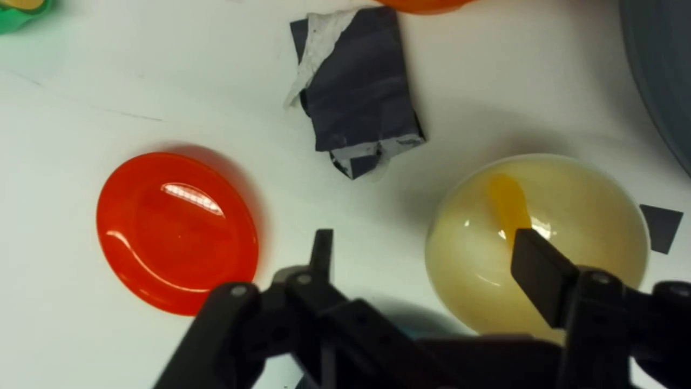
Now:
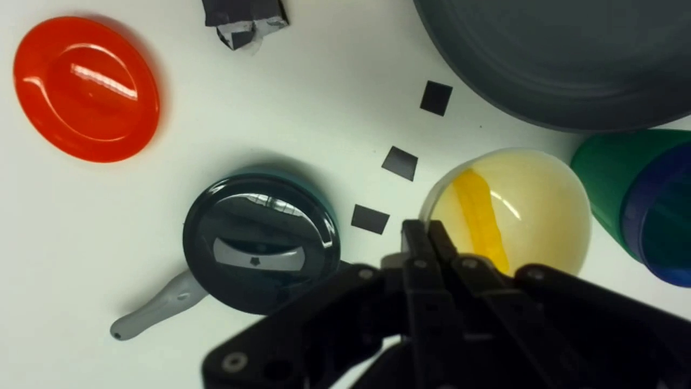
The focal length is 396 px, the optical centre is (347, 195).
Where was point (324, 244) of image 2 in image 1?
out of view
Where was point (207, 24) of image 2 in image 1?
[318, 148]
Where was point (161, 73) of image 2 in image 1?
[260, 209]
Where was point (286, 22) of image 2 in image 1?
[423, 139]
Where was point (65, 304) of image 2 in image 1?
out of view
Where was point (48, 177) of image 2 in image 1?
[133, 328]
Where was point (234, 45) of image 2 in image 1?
[354, 174]
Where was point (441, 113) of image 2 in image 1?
[666, 251]
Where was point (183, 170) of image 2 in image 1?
hidden
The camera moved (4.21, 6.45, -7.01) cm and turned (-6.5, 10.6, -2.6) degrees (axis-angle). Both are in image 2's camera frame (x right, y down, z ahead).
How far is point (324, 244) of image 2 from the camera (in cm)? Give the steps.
Match in image 1: out of view, so can't triangulate
Depth ~ 28.3 cm
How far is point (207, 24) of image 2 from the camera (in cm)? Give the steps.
Match in image 1: (318, 148)
Lens distortion: small
Without the rotation = (318, 148) rotated by (6.5, -10.6, 2.6) degrees = (244, 96)
Parallax in y = 96 - 24 = 72 px
Pixels from centre = 96 - 195 = -99 px
Depth = (focal length * move down - pixels from centre * move ahead) / parallax = (396 * 6.45 - (-99) * (-7.01)) / 72 = (2554.2 - 693.99) / 72 = 1860.21 / 72 = 25.8 cm
